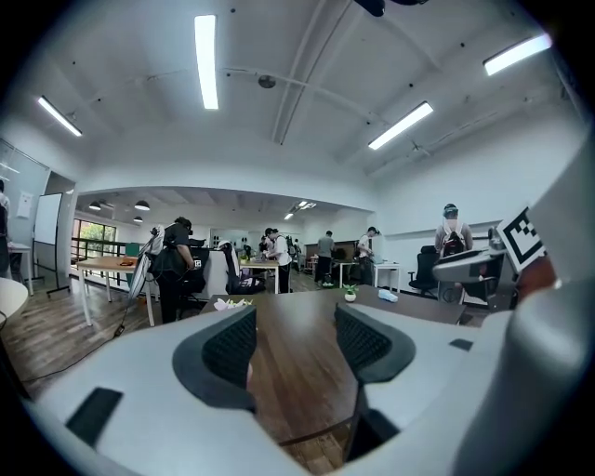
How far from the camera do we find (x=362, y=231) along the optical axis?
13.906 feet

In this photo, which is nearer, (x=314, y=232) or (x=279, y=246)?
(x=279, y=246)

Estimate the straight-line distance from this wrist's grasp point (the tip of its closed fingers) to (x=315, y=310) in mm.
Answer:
613

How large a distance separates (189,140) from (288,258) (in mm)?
3366

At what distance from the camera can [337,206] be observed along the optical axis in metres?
3.354

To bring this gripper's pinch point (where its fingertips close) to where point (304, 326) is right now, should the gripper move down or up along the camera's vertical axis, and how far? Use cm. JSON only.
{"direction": "down", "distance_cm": 29.6}

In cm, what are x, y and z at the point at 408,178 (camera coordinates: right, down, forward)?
(264.1, -137.0, 263.1)

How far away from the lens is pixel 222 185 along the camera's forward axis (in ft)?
7.840

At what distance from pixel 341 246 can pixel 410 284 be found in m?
3.128

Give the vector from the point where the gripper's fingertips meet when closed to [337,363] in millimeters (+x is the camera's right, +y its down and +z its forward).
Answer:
(103, 281, 177)

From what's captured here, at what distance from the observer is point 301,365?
282 millimetres

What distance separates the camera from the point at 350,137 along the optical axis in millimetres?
2561

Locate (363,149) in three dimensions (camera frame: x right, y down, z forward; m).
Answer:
(1.441, -1.873, 2.562)

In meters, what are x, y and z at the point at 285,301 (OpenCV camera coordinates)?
(-0.057, 0.376, 0.763)

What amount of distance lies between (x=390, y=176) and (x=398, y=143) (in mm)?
958

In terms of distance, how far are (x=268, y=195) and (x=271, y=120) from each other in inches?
61.22

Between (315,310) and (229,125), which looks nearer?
(315,310)

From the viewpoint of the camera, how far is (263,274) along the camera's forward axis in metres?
4.524

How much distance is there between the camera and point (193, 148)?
2207mm

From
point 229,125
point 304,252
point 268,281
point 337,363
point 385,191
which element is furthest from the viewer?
point 304,252

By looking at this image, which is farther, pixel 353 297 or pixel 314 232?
pixel 314 232

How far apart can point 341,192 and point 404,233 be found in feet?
6.014

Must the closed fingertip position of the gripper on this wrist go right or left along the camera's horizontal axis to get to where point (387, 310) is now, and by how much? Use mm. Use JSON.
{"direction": "right", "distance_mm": 441}

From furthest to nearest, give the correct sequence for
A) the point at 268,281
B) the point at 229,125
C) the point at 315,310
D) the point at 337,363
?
the point at 268,281 → the point at 229,125 → the point at 315,310 → the point at 337,363

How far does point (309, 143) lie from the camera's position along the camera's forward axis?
114.66 inches

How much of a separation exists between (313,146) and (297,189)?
1.220m

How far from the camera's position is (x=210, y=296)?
6.955 ft
